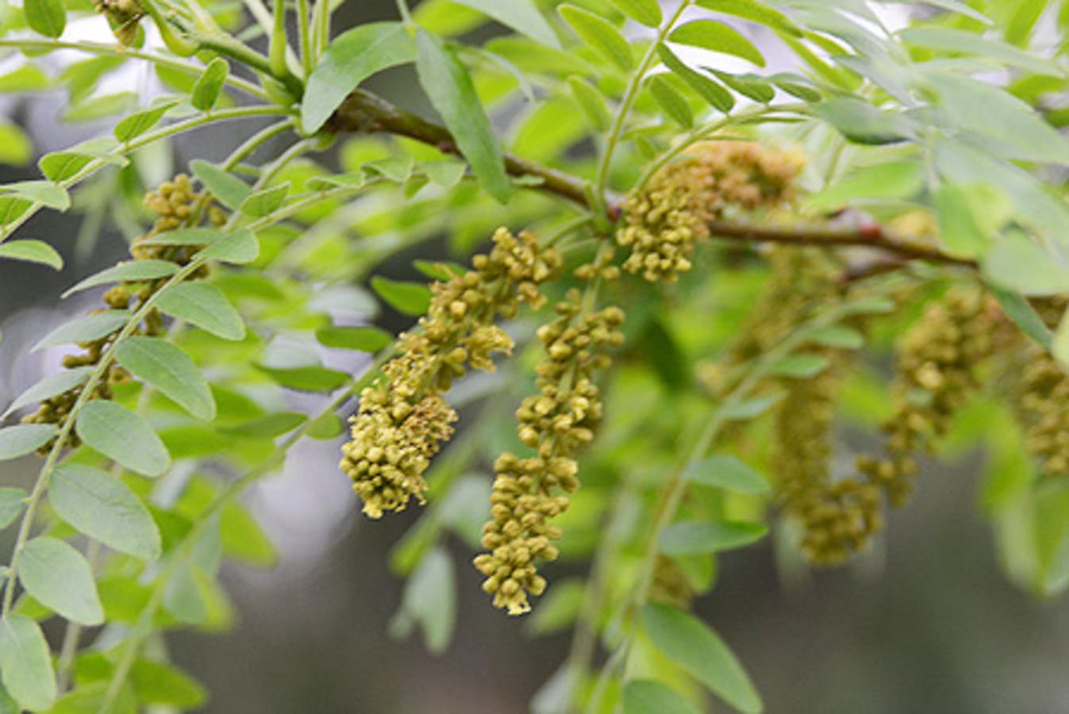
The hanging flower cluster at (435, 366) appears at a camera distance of 26.3 centimetres.
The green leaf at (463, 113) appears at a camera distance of 27.9 centimetres.
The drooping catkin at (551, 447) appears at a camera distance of 26.3 centimetres.
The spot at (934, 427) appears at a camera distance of 33.0 centimetres.
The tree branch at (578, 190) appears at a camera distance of 30.7 centimetres.
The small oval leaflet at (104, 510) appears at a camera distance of 25.5 centimetres.
